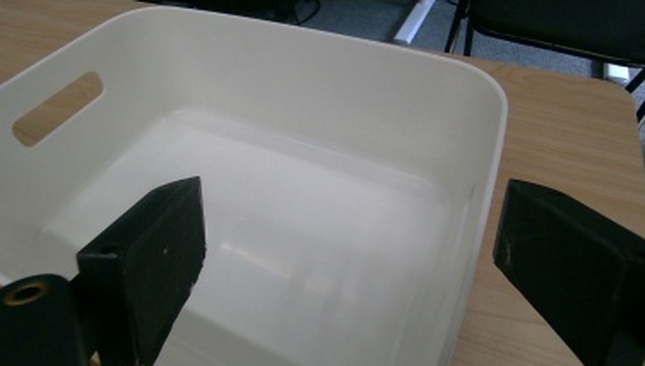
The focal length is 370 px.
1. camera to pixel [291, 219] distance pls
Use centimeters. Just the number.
25.8
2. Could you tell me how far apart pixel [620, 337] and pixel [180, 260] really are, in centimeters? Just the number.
8.6
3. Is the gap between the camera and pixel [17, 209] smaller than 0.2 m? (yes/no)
No.
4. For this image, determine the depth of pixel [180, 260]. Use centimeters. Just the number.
8.2
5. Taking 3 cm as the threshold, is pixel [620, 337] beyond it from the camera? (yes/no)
Yes.
